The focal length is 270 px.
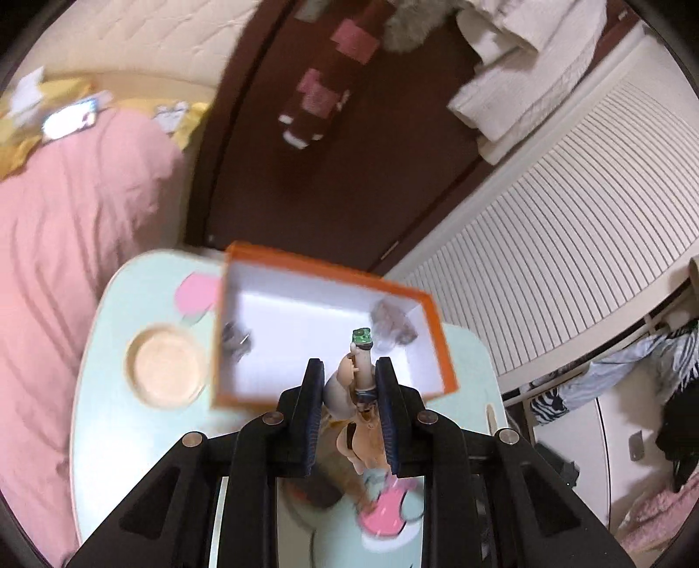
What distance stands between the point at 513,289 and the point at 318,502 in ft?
2.224

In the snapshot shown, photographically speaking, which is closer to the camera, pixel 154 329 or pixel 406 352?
pixel 154 329

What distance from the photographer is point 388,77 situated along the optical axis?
1.533 feet

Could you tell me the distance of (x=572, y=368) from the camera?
17.15 inches

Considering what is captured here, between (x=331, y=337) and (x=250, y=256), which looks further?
(x=331, y=337)

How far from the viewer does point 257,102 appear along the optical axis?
0.493 m

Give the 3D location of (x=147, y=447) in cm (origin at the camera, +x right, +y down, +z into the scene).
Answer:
(-15.7, 11.7, 14.0)

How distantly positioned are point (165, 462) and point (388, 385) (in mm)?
79

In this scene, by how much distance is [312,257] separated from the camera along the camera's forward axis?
0.999m

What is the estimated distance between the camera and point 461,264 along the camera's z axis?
809 millimetres

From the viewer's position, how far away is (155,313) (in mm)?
202

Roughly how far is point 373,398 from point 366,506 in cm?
18.3

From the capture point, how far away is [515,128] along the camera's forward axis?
0.479 metres

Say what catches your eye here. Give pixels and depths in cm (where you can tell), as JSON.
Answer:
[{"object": "pink bed", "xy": [66, 262]}, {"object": "round wooden coaster", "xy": [166, 365], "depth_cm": 19.5}, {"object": "small tan figurine keychain", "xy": [358, 385], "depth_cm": 10.9}, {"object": "small brown box", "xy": [393, 326], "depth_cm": 30.0}, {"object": "dark door", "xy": [350, 153], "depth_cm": 64.9}, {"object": "orange box", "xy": [441, 350], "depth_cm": 28.9}]

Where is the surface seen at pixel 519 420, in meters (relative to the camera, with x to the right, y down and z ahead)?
(0.458, 0.332, 0.564)

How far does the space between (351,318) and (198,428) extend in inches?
8.17

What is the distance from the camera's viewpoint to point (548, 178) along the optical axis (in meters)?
0.555

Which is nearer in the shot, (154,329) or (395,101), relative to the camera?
(154,329)
